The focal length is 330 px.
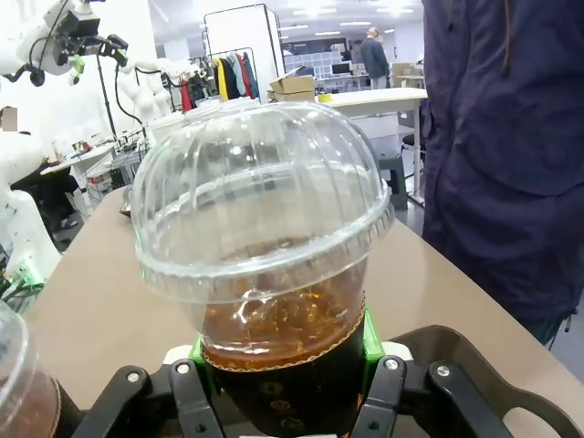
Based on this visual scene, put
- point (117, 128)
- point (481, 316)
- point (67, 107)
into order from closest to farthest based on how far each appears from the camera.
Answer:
1. point (481, 316)
2. point (67, 107)
3. point (117, 128)

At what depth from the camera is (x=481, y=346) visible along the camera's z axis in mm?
250

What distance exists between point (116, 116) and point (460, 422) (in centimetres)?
284.6

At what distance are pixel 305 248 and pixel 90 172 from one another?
2.788 meters

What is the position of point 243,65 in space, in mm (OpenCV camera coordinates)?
(-641, -2108, 3891)

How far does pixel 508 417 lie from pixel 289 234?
0.736 feet

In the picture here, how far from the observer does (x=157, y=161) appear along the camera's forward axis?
0.091 m

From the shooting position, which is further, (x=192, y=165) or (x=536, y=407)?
(x=536, y=407)

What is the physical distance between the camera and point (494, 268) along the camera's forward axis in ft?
1.388

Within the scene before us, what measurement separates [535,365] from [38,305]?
2.083 ft

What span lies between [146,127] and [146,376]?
2.436 metres

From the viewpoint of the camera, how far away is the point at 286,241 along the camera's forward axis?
86mm

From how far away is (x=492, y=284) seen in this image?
0.439 meters

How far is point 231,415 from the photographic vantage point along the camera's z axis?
0.728ft

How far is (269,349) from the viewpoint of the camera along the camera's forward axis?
0.094 meters

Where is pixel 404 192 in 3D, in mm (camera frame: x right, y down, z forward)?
(848, -268, 2403)

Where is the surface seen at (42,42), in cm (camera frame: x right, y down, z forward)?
(-47.4, -35.2, 42.0)

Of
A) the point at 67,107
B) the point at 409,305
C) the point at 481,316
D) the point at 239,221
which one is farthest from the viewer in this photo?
the point at 67,107

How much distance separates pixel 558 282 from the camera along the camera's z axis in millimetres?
374

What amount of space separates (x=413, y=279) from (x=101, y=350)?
0.361 meters

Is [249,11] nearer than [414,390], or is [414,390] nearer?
[414,390]

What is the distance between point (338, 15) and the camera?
4.926 m

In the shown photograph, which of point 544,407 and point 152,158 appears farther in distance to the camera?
point 544,407
